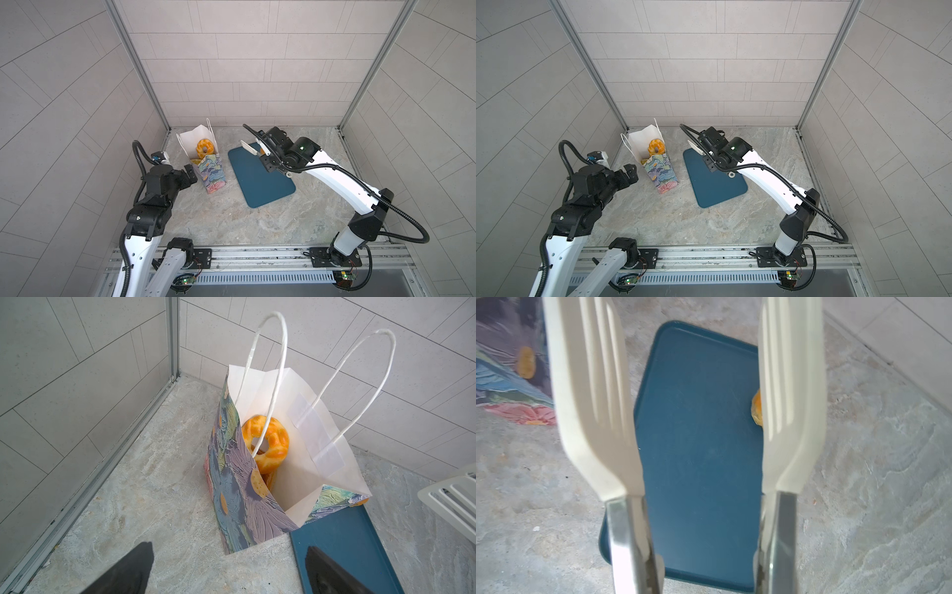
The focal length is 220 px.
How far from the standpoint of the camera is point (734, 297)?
0.422 m

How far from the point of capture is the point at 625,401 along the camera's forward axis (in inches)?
3.37

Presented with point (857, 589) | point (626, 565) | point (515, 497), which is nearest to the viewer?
point (626, 565)

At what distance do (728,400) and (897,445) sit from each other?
1.126ft

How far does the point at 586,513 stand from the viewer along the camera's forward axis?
318mm

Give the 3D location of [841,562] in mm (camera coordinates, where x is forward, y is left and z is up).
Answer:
(377, -221, -190)

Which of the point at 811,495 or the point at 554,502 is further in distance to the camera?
the point at 811,495

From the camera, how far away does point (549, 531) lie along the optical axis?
0.305 metres

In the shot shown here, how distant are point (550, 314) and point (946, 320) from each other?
559 millimetres

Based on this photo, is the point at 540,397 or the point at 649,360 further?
the point at 649,360

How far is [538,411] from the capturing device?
301 mm

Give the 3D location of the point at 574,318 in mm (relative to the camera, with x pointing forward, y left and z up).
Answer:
(63, 40, 34)

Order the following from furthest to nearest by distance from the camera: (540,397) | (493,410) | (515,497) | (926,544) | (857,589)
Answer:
(926,544) → (857,589) → (515,497) → (493,410) → (540,397)

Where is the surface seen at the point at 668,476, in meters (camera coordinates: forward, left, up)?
(0.340, 0.072, -0.047)

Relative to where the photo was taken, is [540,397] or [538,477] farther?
[538,477]

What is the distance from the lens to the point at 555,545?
304 millimetres

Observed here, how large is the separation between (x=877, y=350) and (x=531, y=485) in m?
0.668

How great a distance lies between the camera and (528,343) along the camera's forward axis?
19.3cm

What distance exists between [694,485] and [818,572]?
254mm

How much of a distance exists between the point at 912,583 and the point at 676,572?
42.4cm

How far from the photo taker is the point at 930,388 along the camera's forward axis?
47.7cm

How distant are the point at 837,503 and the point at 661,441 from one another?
0.326 metres

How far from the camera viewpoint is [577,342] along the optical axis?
6.3cm
